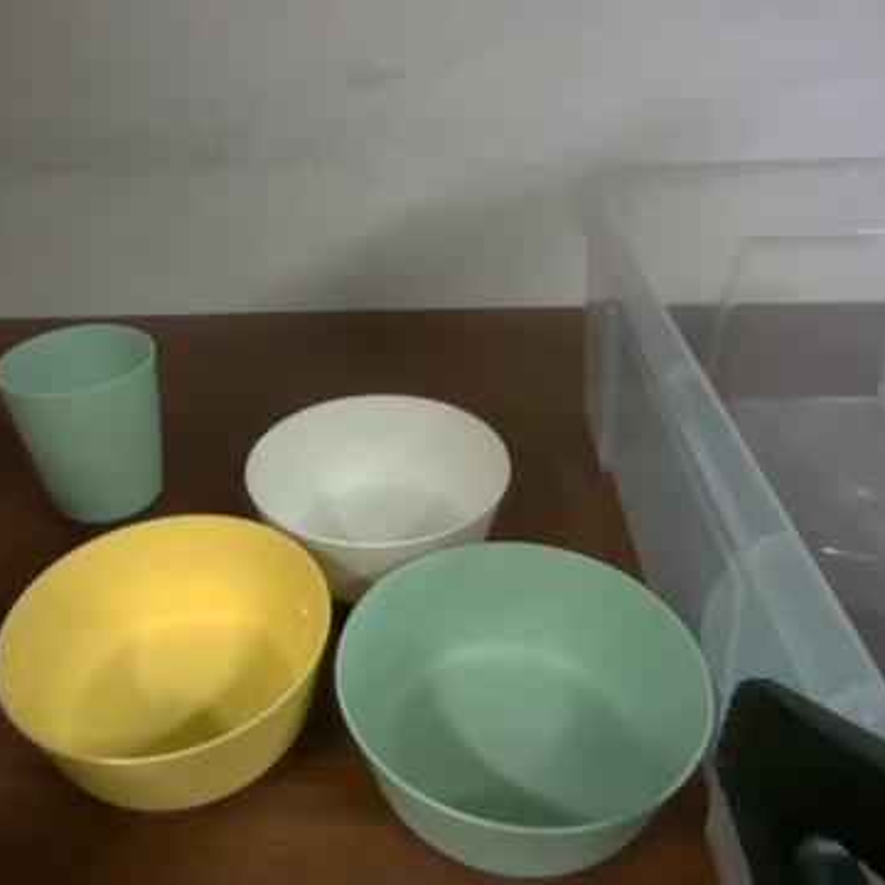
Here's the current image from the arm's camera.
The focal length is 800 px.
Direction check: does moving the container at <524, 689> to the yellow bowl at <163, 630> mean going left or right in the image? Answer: left
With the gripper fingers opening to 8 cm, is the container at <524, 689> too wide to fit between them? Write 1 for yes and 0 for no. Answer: 1
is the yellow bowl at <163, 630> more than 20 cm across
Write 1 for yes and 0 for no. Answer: 0
